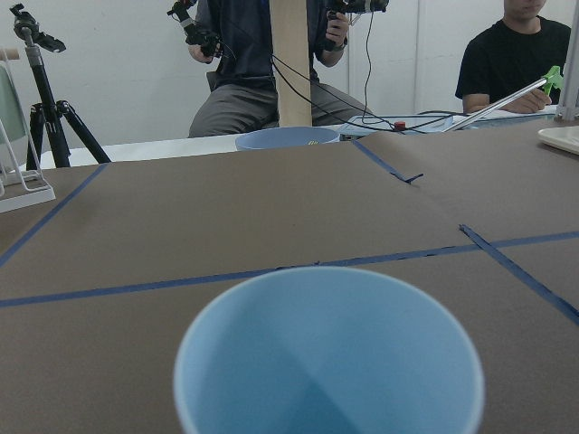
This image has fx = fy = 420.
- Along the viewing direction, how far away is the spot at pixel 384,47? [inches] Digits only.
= 97.2
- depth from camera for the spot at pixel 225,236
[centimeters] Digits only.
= 38.6
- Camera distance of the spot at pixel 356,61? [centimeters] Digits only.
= 247.3
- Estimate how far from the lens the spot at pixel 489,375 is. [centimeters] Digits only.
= 21.2
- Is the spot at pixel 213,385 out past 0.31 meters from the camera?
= No.
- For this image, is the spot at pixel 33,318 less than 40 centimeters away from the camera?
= Yes.
